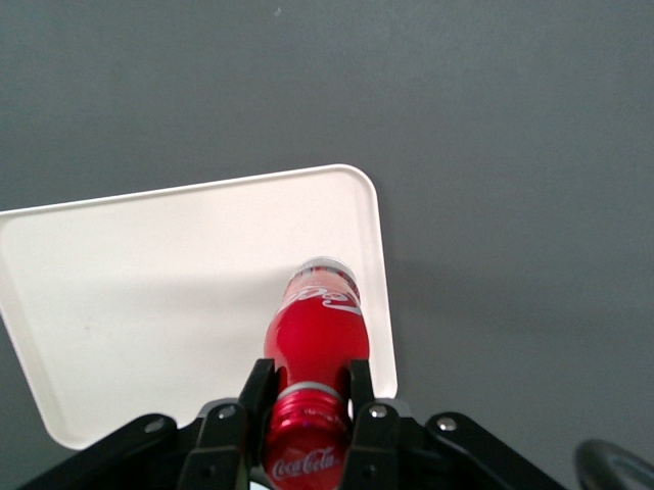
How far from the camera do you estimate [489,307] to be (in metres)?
0.389

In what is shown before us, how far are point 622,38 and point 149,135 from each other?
41.4cm

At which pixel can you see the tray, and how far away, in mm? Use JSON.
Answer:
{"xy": [152, 296], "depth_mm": 379}

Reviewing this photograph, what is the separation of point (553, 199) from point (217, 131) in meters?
0.312

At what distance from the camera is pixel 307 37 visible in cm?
32.5

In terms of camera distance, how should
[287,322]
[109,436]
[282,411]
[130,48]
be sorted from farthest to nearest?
1. [130,48]
2. [287,322]
3. [282,411]
4. [109,436]

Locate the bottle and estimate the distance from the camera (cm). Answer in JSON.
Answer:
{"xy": [313, 323], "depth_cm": 17.0}

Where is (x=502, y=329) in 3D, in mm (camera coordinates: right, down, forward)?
(172, 84, 395)

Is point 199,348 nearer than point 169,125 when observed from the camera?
No

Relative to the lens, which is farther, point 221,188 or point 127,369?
point 127,369

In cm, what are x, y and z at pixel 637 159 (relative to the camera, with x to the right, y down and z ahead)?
(28.0, -7.9, 35.7)

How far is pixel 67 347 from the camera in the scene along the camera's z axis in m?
0.392

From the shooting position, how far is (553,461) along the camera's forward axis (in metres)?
0.435

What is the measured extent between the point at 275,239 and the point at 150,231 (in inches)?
4.55

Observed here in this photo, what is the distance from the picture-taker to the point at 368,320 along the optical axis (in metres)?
0.387

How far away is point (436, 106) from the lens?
34.1cm

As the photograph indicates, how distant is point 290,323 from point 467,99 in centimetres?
27.0

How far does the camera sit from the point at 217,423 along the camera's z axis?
0.105m

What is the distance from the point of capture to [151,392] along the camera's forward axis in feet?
1.332
